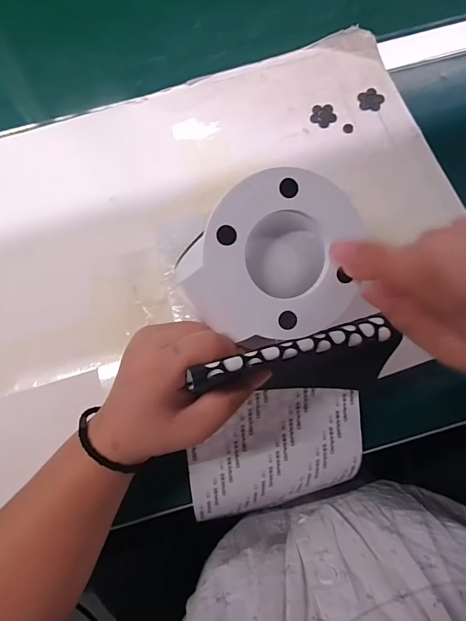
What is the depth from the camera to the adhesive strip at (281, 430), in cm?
25.5
